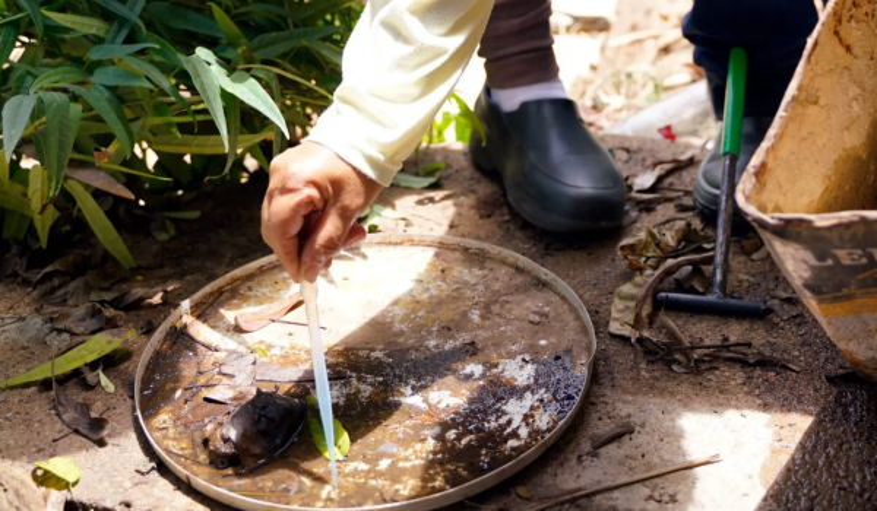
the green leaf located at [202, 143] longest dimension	11.5 cm
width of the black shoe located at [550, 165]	10.7 cm
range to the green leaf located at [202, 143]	113.2 cm
